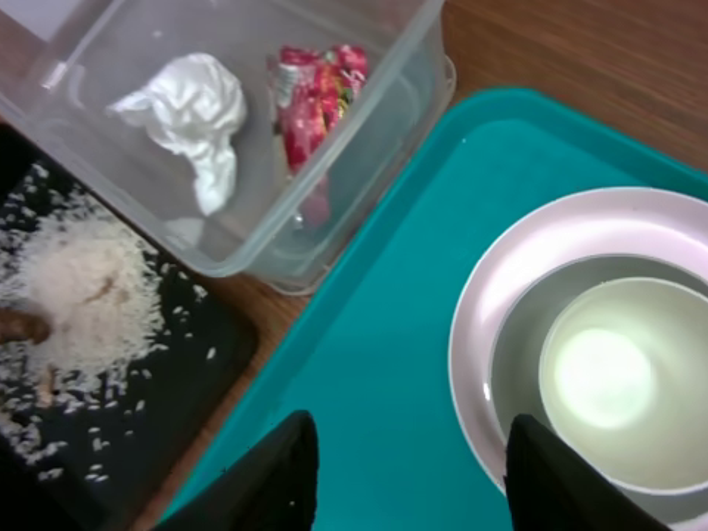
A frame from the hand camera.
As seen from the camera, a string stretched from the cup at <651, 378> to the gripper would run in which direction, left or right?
left
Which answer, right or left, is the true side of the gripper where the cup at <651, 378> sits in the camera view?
right
